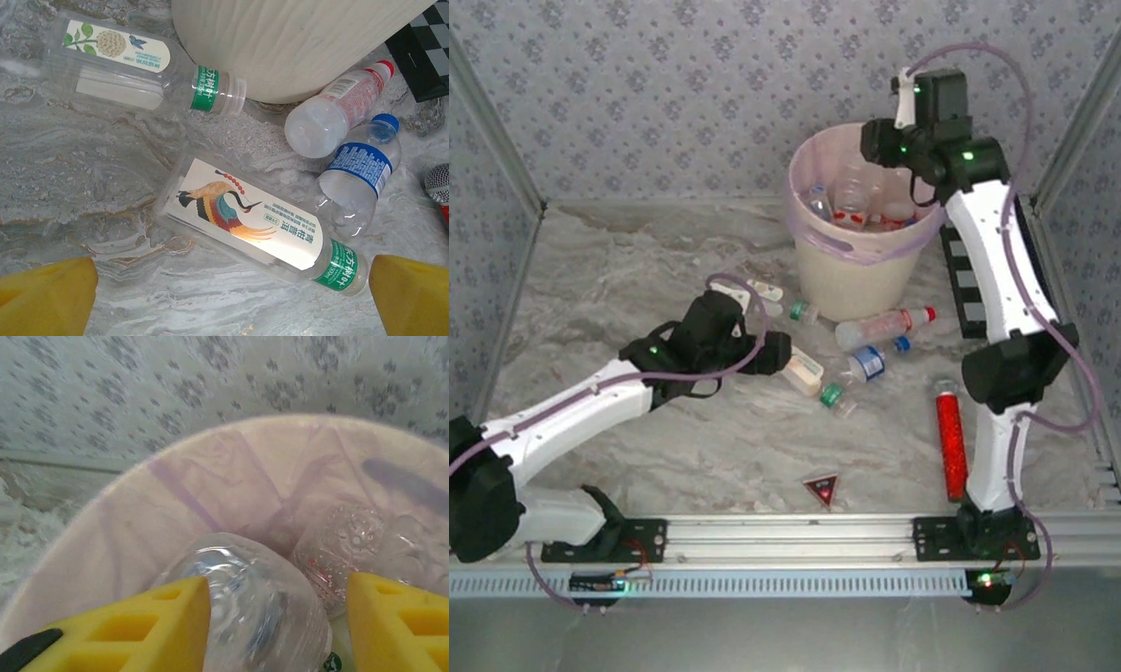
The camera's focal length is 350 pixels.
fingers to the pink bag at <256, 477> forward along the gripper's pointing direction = 144 mm
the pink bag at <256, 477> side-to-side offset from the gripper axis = 13 mm to the left
